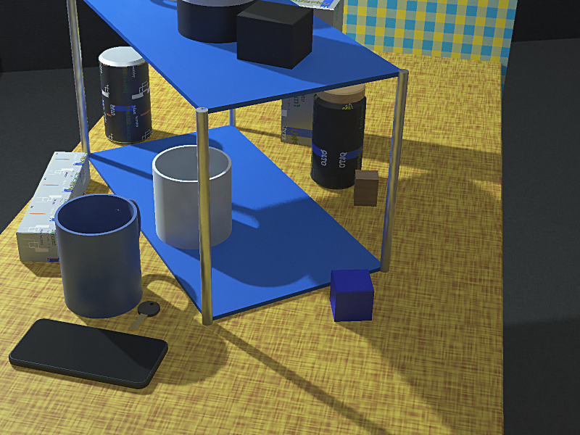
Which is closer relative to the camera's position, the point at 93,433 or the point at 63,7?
the point at 93,433

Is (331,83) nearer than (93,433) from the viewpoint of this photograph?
No

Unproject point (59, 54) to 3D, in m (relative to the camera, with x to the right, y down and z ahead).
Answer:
(-0.867, -0.614, 3.480)

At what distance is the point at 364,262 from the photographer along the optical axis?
1.05 m

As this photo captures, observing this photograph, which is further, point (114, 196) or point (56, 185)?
point (56, 185)

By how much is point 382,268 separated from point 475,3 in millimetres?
689

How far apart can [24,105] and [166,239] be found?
7.645ft

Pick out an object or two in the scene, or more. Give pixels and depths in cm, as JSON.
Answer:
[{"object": "mug", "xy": [100, 257], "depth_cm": 92.1}, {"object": "key", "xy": [145, 312], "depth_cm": 96.4}]

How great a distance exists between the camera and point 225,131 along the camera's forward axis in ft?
4.36

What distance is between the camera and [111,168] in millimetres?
1225

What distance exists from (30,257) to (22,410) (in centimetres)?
24.3

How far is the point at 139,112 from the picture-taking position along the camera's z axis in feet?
4.18

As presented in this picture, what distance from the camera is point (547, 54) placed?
377.7 cm

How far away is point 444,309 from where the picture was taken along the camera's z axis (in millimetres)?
988

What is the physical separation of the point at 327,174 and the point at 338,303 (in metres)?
0.28

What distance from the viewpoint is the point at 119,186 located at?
1185 millimetres

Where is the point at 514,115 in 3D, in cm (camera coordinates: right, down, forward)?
(78.9, -35.8, 326.0)

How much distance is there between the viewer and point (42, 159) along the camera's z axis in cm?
289.4
